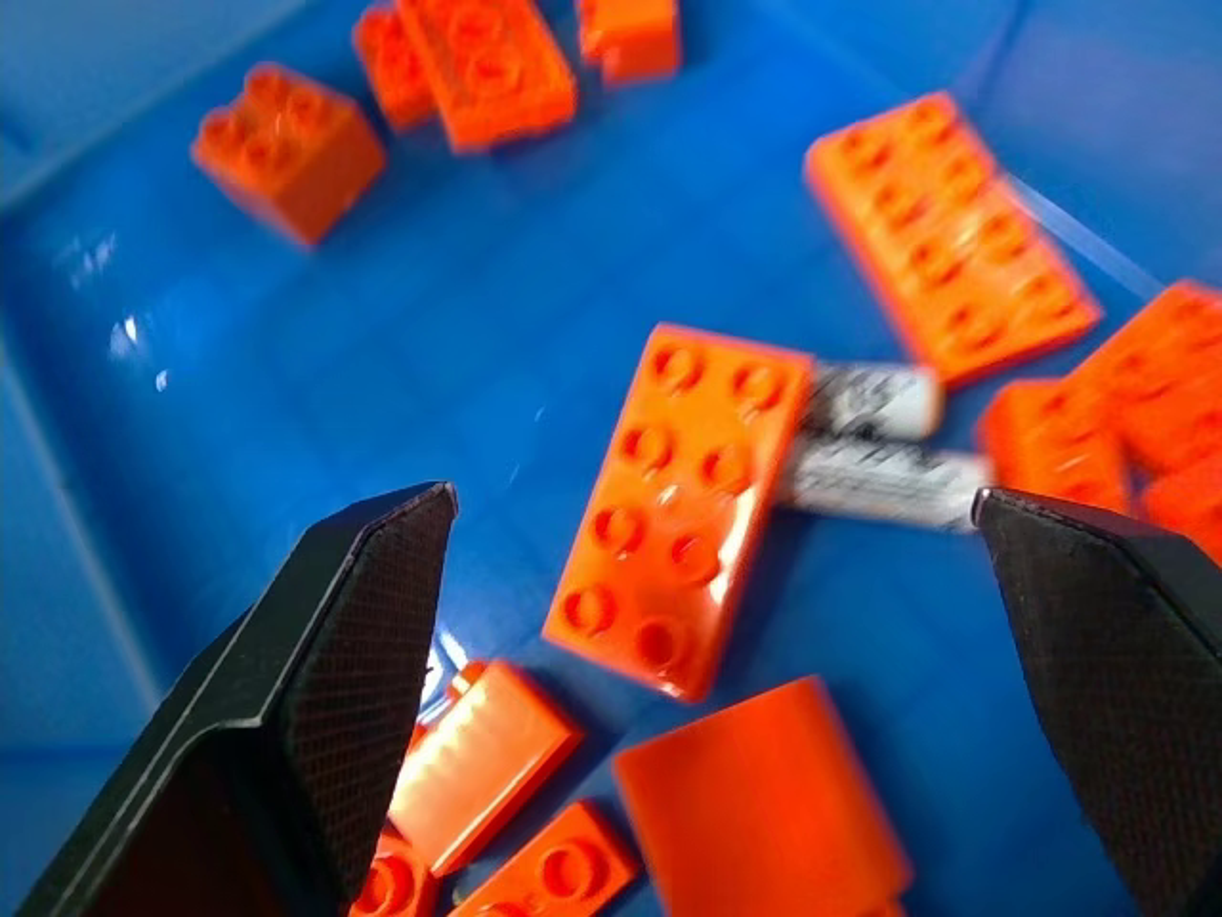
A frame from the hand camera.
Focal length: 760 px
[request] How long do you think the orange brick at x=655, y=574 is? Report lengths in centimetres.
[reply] 6.0
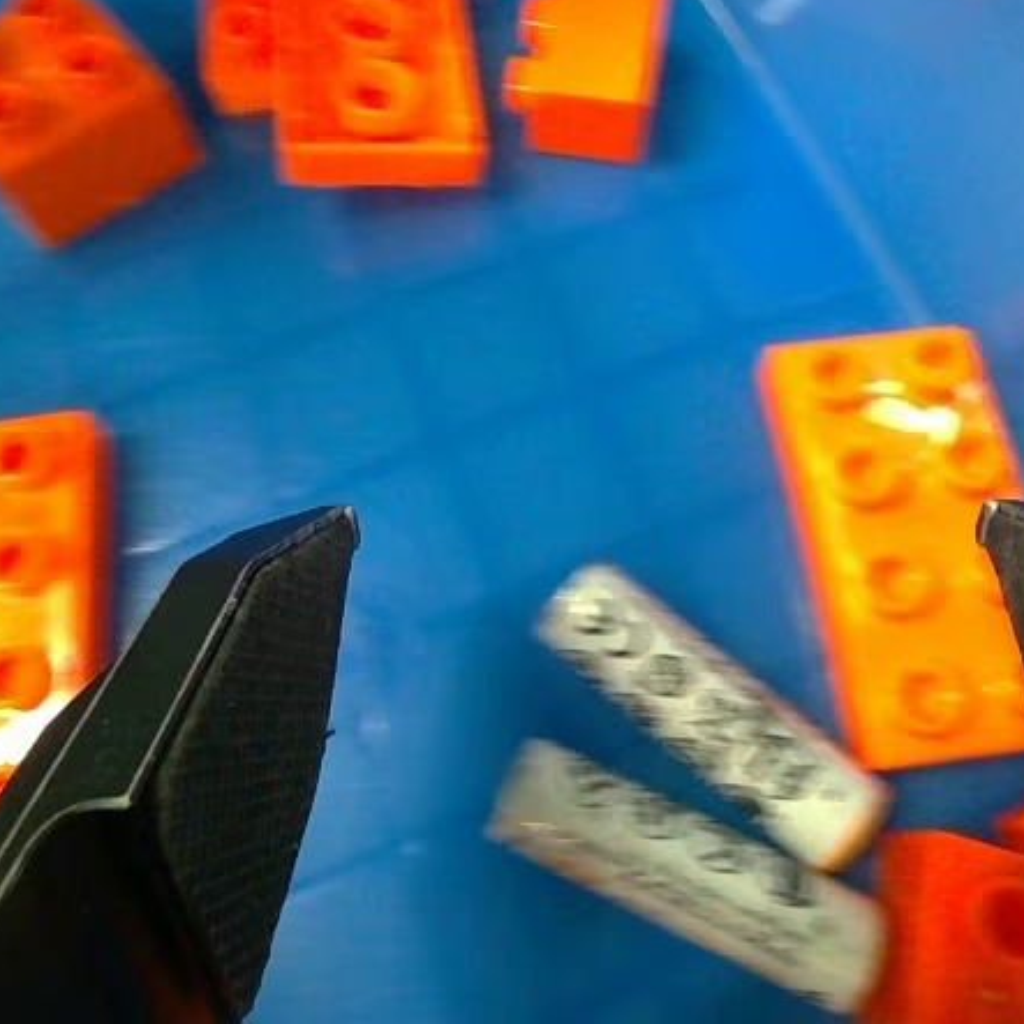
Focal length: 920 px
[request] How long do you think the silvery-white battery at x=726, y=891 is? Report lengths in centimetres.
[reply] 4.6
